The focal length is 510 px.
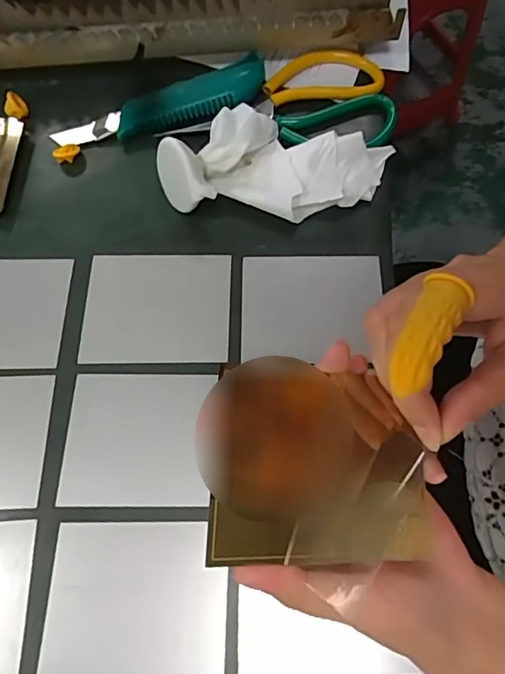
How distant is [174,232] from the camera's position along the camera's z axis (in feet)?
1.227

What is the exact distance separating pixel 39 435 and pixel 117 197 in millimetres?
177

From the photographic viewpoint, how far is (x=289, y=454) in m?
0.237

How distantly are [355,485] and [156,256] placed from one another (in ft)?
0.721

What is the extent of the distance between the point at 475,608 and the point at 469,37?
3.955ft

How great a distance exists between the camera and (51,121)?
0.413 m

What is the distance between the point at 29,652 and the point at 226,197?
301mm

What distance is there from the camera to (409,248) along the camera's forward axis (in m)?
1.167

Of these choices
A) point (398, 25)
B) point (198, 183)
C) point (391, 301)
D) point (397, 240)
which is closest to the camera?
point (391, 301)

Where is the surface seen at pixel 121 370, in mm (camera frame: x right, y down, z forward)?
(-86, 20, 348)

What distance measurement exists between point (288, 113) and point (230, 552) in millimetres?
327

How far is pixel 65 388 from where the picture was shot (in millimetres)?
350

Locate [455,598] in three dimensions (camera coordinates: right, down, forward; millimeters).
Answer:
(97, 122, 247)

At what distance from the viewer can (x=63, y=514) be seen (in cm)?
32.4

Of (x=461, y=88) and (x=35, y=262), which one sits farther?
(x=461, y=88)

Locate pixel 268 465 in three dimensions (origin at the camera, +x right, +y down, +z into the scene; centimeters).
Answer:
(0.8, 5.6, 23.4)

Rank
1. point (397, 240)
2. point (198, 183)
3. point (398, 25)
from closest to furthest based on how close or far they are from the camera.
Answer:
point (198, 183)
point (398, 25)
point (397, 240)

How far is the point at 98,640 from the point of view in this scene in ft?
1.149

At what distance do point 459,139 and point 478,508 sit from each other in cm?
110.0

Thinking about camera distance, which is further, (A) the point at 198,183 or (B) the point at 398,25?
(B) the point at 398,25

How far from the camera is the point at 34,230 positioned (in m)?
0.380

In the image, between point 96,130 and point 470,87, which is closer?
point 96,130

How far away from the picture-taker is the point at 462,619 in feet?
0.801
